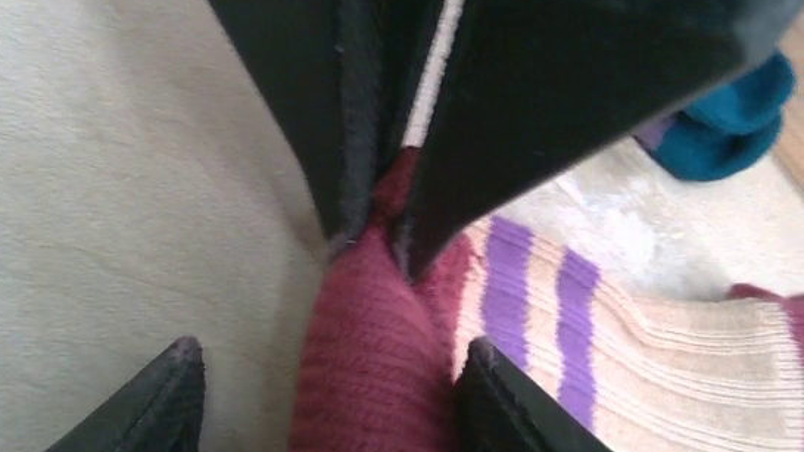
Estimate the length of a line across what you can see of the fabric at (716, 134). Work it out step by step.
Real size: about 4.8 cm
Opposite edges: (663, 165), (791, 92)
Apparent size = sqrt((791 - 663)^2 + (165 - 92)^2) = 147 px
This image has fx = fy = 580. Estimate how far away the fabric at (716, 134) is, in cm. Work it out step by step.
Distance = focal length * real size / apparent size = 580 * 4.8 / 147 = 18.9 cm
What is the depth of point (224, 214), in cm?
11.6
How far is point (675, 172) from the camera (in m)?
0.192
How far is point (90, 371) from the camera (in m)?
0.094
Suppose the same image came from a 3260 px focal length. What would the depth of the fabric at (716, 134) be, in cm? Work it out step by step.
Distance = focal length * real size / apparent size = 3260 * 4.8 / 147 = 106.4 cm
